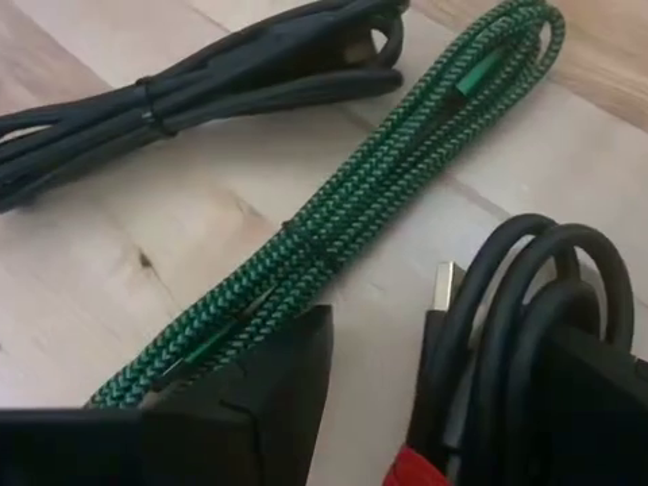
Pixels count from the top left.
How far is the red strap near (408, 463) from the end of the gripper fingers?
roughly 3.6 centimeters
